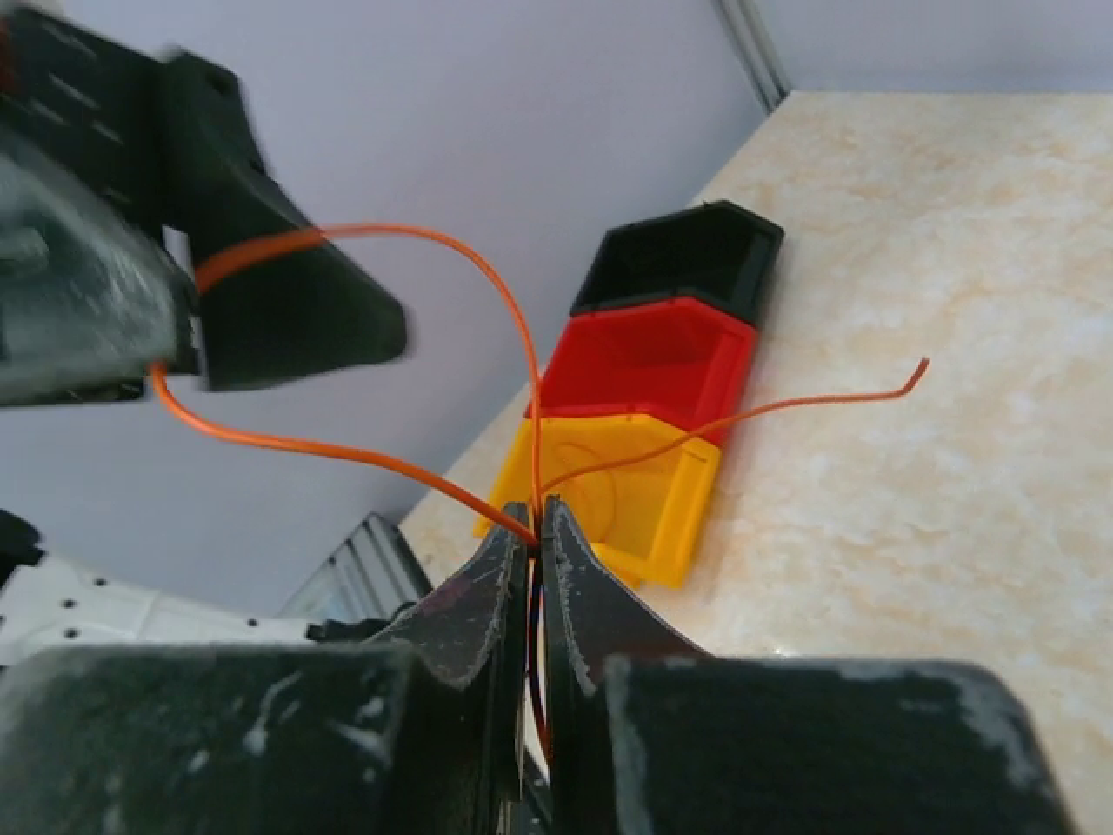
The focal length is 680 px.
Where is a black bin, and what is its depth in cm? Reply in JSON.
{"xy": [708, 253], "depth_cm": 67.8}
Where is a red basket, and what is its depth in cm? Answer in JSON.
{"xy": [670, 360], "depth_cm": 66.5}
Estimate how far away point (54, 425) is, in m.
0.634
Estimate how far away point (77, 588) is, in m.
0.436
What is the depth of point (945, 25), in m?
0.626
